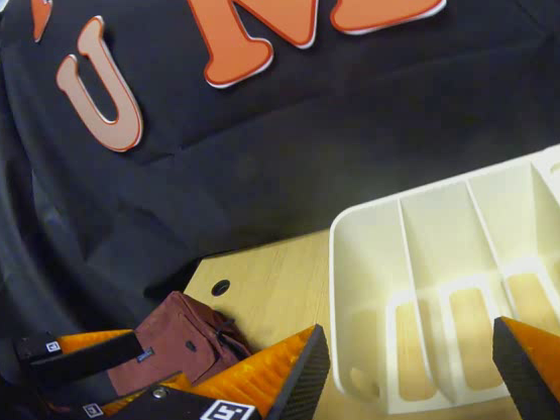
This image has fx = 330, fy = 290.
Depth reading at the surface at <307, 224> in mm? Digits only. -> 669
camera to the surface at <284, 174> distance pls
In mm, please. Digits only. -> 575
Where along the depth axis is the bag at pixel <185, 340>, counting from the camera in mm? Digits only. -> 464
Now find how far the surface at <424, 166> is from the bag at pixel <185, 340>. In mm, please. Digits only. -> 509
